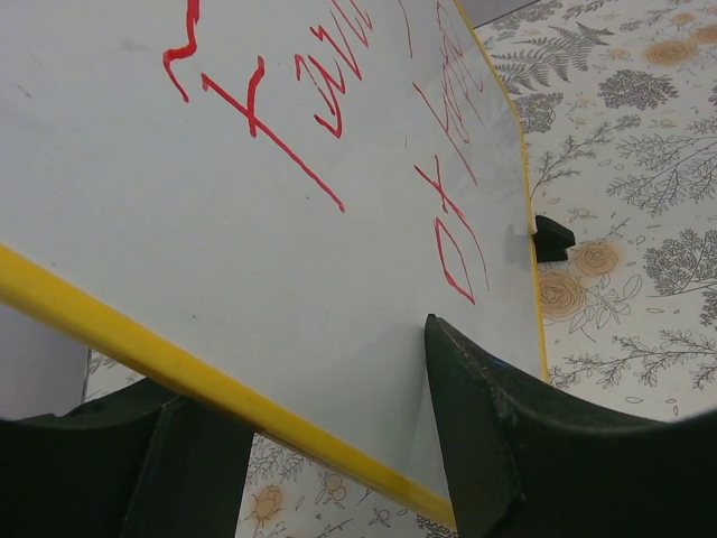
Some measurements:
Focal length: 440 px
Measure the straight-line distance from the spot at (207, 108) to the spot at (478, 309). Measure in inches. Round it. 5 in
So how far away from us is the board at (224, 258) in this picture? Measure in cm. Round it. 9 cm
